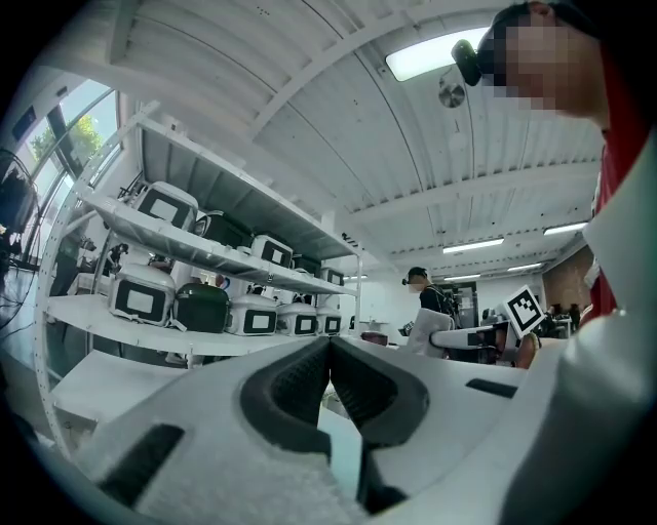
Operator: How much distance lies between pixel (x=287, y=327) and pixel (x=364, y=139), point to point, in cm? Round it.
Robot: I'd say 195 centimetres.
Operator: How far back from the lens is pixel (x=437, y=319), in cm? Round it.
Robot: Roughly 23 centimetres from the viewpoint.
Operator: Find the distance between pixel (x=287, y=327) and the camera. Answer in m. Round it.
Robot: Maybe 1.05 metres.
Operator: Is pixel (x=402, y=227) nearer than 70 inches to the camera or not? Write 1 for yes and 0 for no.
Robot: 0
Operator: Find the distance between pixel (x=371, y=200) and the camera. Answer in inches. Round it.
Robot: That's 92 inches.
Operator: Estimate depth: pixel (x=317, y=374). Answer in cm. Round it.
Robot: Depth: 9 centimetres.
